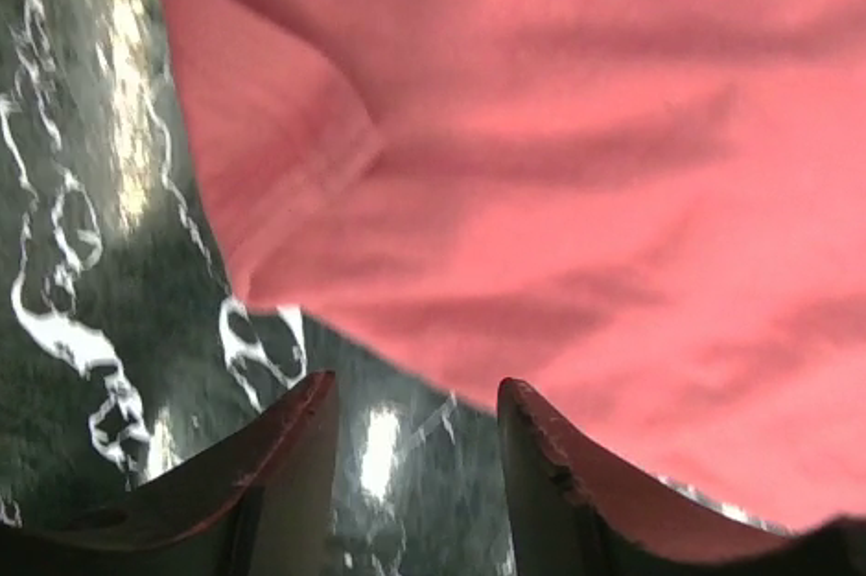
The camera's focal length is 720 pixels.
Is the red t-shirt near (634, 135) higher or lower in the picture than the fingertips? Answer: In the picture, the red t-shirt near (634, 135) appears higher than the fingertips.
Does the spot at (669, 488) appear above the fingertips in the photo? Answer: No.
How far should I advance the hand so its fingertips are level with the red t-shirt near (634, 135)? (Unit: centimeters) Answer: Roughly 6.7 centimeters.
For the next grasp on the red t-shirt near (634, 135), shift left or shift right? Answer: Right, I think.
